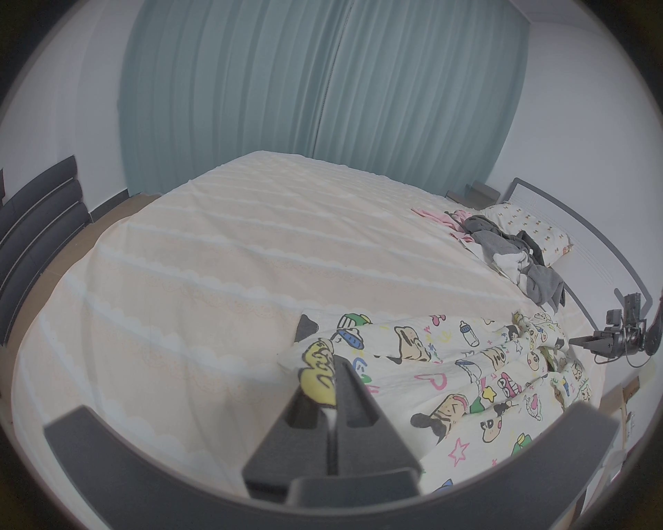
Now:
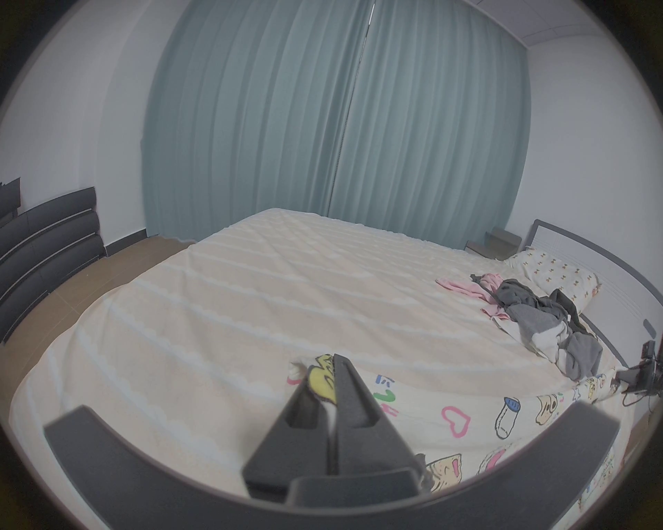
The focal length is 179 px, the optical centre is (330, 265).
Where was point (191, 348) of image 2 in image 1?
[214, 234]
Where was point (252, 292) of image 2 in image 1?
[256, 202]
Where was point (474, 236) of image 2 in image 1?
[455, 187]
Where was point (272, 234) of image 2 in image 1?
[263, 169]
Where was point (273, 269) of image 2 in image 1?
[271, 190]
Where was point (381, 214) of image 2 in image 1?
[363, 160]
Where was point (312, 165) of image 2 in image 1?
[297, 109]
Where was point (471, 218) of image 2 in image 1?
[452, 169]
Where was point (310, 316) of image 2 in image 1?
[306, 216]
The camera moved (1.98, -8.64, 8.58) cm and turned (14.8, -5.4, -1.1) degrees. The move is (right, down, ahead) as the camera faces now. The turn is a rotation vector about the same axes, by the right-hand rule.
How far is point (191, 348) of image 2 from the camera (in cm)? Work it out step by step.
Same point in image 1: (214, 234)
Lens distortion: too large to triangulate
Depth by eye: about 17.3 cm
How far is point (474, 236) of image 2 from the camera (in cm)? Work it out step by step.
Same point in image 1: (455, 187)
Lens distortion: too large to triangulate
Depth by eye: about 137.8 cm
